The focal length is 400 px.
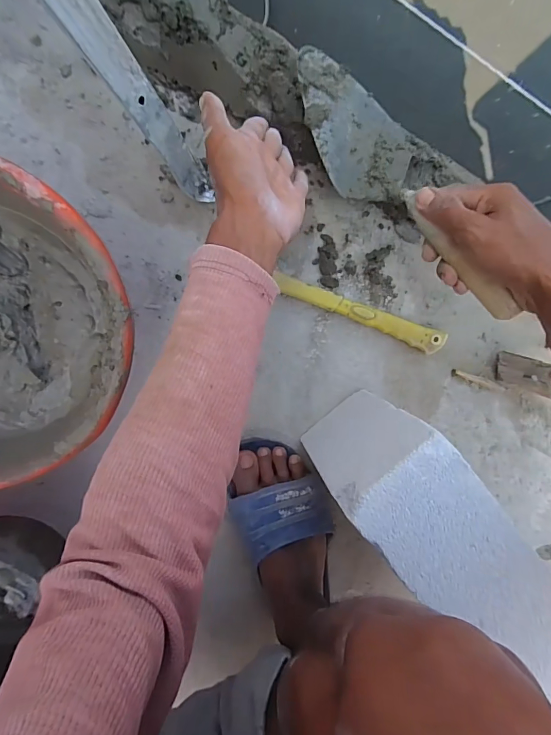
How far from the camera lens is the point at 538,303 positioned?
30.5cm

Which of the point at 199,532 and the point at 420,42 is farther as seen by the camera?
the point at 420,42

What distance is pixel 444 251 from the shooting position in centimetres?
35.8

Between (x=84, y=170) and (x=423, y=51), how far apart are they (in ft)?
7.461

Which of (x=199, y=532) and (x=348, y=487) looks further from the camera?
(x=348, y=487)

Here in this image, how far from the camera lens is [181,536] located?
23.8 centimetres

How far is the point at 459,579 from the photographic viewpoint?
324 millimetres

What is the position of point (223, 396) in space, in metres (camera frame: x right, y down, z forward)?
(-0.036, 0.020, 0.275)

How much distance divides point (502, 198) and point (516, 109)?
2.446 m

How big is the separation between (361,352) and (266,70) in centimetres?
31.9

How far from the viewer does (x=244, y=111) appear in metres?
0.420

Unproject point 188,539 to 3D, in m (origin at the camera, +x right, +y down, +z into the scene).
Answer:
(-0.053, 0.104, 0.241)

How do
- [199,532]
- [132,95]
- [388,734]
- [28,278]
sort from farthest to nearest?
[28,278] > [132,95] > [199,532] > [388,734]

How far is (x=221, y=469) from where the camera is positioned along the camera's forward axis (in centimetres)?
27.3

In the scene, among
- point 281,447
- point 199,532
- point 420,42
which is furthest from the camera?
point 420,42

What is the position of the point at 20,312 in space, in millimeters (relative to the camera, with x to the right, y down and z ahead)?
(-227, -49, 354)

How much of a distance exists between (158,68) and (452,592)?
56.6 cm

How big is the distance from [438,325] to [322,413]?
18.3 cm

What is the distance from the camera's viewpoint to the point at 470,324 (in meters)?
0.507

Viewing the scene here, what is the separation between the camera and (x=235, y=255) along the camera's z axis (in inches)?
11.43

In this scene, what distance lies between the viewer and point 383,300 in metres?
0.491

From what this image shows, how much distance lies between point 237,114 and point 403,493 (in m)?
0.411

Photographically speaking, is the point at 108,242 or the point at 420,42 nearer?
the point at 108,242
